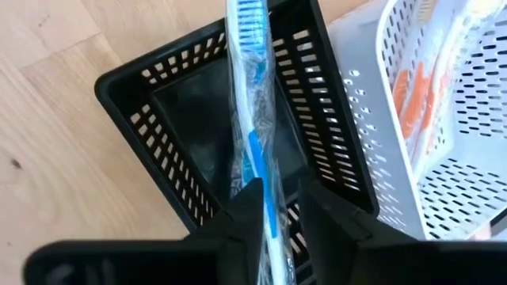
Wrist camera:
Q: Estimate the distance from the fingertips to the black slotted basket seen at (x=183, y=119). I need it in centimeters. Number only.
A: 9.0
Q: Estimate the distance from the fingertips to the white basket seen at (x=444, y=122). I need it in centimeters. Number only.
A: 22.2
